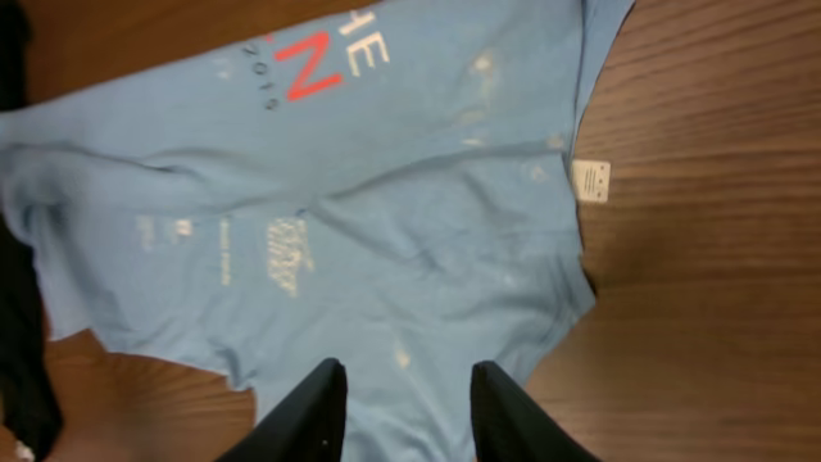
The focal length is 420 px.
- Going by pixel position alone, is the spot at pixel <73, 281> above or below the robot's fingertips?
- Above
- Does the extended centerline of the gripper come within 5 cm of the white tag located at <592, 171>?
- No
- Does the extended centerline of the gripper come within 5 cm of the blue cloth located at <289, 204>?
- No
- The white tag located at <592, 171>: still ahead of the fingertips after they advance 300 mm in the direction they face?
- No
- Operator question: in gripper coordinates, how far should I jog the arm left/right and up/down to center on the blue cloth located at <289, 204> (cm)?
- Left by 10.8 cm; down by 6.5 cm
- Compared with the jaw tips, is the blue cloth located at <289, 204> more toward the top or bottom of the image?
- Top
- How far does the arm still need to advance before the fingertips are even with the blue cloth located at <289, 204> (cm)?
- About 27.9 cm
